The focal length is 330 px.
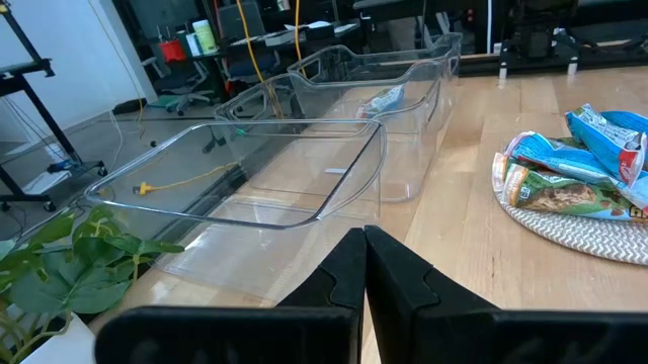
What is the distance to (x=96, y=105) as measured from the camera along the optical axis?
4115 millimetres

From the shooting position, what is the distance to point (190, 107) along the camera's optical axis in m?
4.46

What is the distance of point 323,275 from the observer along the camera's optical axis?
71 millimetres

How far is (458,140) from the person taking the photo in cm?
44.9

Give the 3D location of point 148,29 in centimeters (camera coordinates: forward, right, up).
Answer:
(436.9, -240.0, 209.9)

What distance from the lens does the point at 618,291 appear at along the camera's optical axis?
0.735 ft

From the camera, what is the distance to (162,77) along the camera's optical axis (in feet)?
15.40

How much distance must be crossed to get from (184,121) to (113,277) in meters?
3.95

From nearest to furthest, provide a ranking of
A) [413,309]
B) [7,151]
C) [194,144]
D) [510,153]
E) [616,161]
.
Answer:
1. [413,309]
2. [616,161]
3. [510,153]
4. [194,144]
5. [7,151]

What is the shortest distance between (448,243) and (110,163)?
360.5cm

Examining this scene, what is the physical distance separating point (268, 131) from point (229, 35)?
246.1cm

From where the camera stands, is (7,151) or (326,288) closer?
(326,288)

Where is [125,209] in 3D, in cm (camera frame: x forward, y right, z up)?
(31.7, -19.6, -2.4)

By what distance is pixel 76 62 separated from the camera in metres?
3.85

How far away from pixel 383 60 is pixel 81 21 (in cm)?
467.5

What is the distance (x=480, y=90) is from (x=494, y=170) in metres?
0.32

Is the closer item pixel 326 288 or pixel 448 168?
pixel 326 288

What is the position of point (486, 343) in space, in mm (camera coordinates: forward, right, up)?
(37, 18, -18)

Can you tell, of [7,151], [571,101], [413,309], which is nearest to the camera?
[413,309]

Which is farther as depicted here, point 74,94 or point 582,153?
point 74,94

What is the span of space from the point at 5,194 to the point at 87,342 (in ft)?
11.60

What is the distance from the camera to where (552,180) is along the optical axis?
28.5cm

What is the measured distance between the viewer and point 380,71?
2.157 ft
